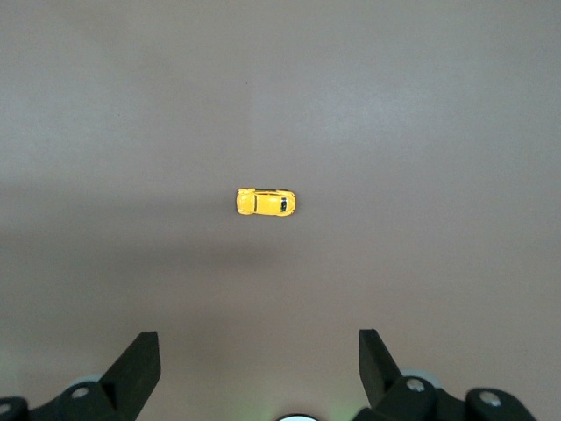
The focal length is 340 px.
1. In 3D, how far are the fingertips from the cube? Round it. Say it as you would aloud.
No cube visible
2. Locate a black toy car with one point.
No black toy car in this image
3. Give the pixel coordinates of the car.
column 266, row 201
